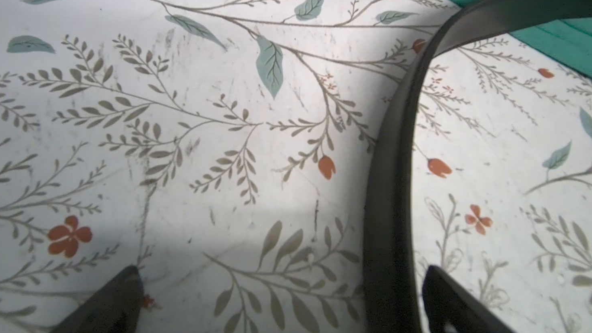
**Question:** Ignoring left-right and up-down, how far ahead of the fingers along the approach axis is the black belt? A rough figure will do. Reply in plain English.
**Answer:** Looking down the gripper's axis, the fingertips are behind the black belt by 117 mm.

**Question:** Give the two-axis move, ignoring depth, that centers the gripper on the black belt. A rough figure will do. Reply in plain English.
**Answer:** The sideways and vertical offset from the gripper's axis to the black belt is 141 mm right and 72 mm up.

